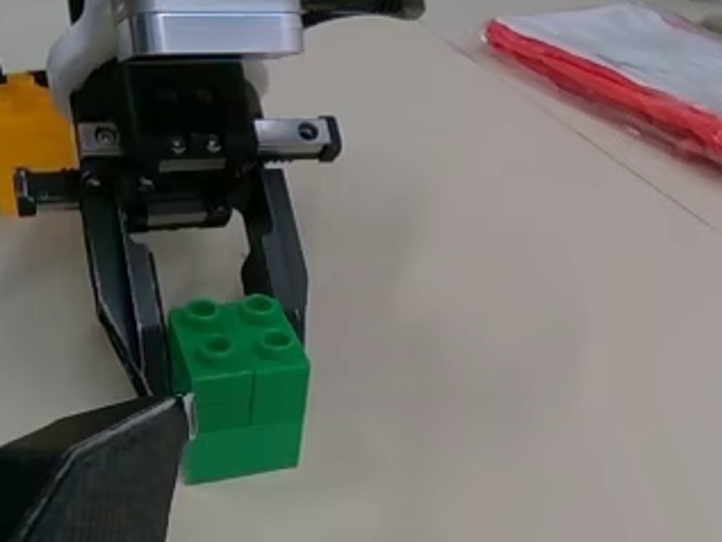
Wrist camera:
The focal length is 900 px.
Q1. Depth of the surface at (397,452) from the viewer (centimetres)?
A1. 25.7 centimetres

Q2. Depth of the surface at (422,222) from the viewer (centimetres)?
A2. 38.0 centimetres

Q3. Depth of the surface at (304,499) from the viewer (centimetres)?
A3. 23.9 centimetres

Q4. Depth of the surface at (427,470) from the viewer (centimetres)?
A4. 25.3 centimetres

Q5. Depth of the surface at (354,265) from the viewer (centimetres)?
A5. 34.1 centimetres

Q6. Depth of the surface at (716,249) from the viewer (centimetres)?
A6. 39.8 centimetres

